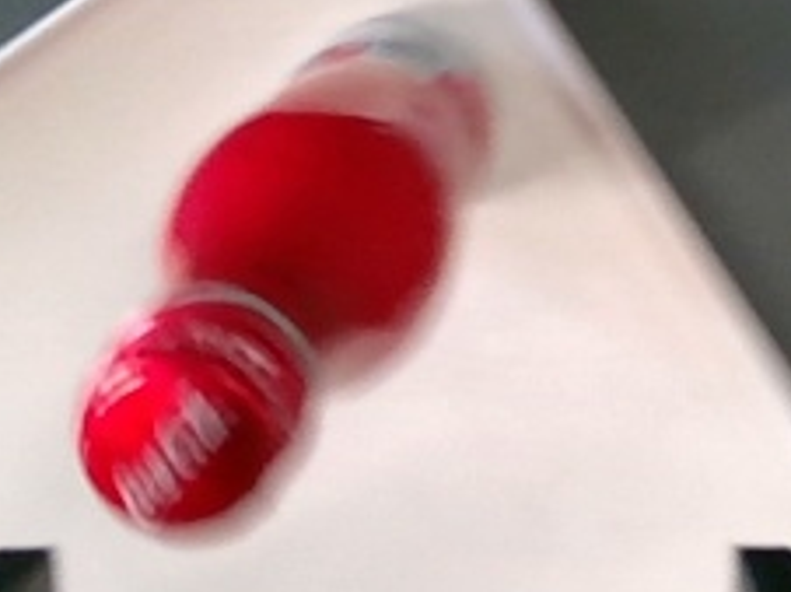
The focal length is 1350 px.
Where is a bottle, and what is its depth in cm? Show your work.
Location: (302, 250)
Edges: (186, 179), (374, 367)
Size in the image = √((374 − 186)² + (367 − 179)²) = 266 px
Actual size ≈ 4.6 cm
Distance from the camera = focal length × actual size / size in the image = 1350 × 4.6 / 266 = 23.3 cm
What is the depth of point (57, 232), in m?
0.348
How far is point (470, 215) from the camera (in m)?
0.341
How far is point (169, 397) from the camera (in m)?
0.178
